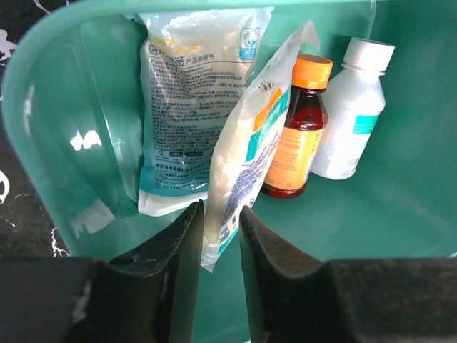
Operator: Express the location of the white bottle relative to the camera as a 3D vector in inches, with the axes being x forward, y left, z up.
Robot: (7.5, -3.5, 2.0)
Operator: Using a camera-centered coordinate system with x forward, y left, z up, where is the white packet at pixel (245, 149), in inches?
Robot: (4.7, -0.4, 0.4)
